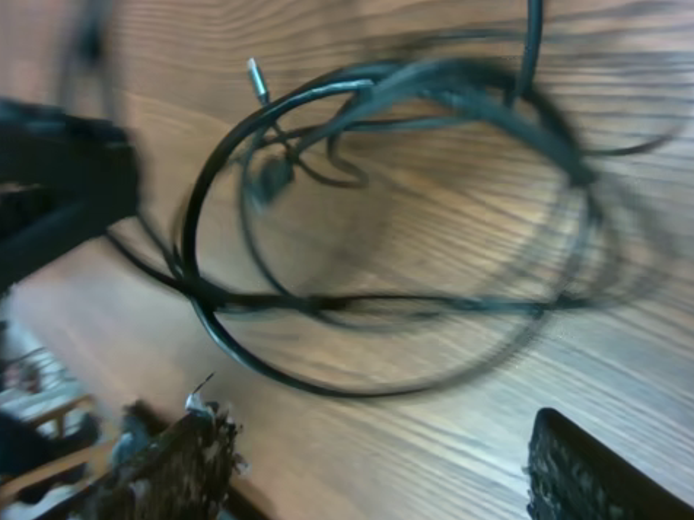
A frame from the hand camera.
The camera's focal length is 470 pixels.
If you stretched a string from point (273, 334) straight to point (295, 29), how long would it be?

That's roughly 26.0 centimeters.

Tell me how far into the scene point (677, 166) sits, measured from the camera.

About 22.9 centimeters from the camera.

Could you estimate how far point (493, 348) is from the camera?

30.6 centimeters or so.

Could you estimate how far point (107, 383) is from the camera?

Roughly 66.6 centimeters.

